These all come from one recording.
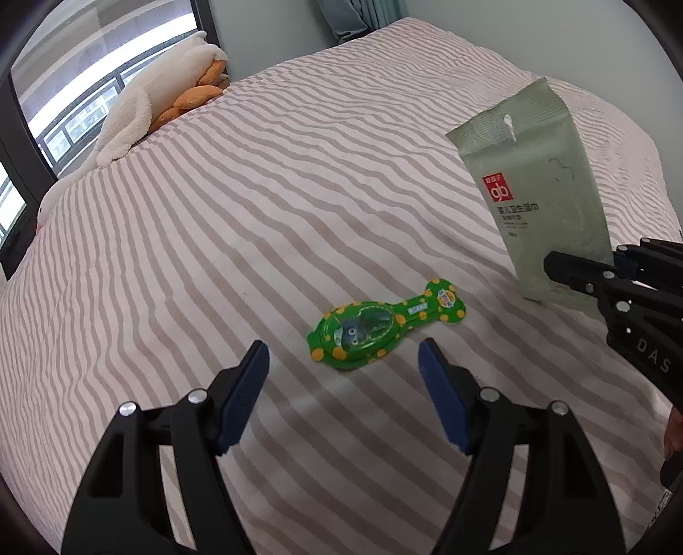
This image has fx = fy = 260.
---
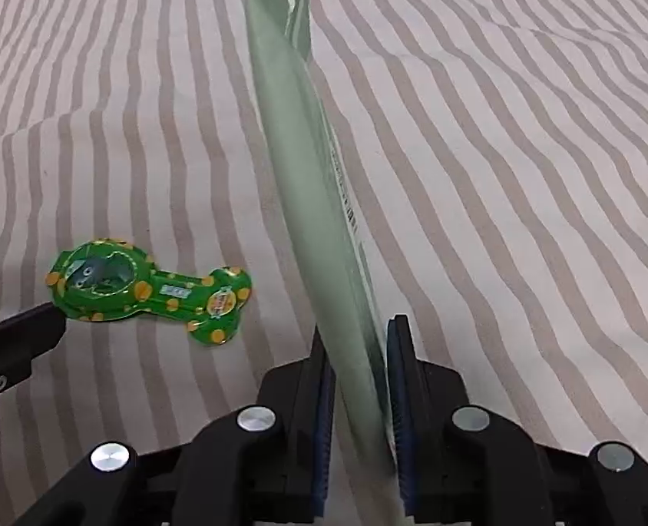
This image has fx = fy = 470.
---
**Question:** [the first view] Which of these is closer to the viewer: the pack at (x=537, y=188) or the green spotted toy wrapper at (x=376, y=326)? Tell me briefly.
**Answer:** Going with the pack.

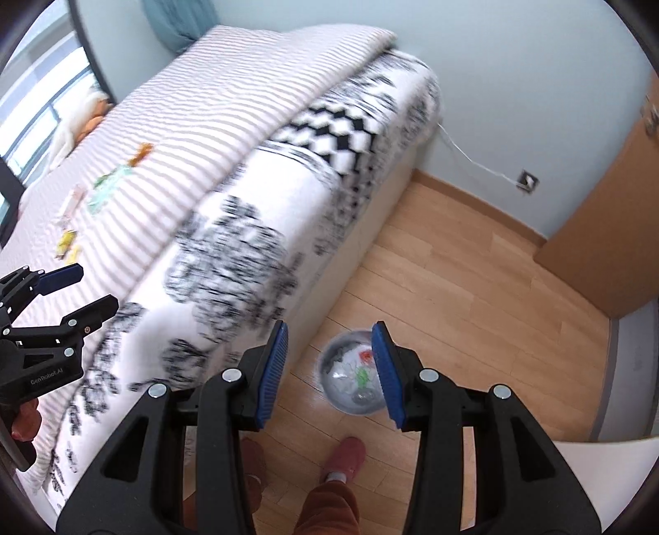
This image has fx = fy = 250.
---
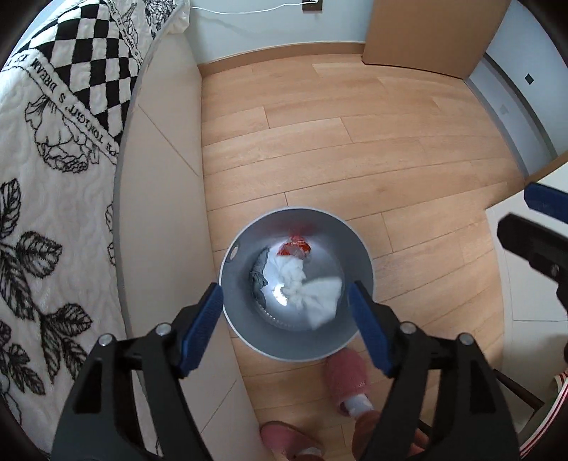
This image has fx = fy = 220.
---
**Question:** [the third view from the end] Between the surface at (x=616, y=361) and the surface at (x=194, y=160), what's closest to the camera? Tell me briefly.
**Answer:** Should be the surface at (x=616, y=361).

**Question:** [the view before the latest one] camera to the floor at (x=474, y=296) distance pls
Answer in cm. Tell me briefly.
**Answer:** Roughly 91.5 centimetres.

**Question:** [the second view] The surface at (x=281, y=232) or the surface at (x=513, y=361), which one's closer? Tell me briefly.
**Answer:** The surface at (x=513, y=361), I think.

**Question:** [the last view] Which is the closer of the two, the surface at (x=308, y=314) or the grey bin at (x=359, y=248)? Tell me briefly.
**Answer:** the grey bin at (x=359, y=248)

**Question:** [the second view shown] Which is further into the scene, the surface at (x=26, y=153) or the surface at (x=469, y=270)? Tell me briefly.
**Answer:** It's the surface at (x=26, y=153).

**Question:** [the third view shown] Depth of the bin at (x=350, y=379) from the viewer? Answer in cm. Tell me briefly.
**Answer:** That's 78.8 centimetres.

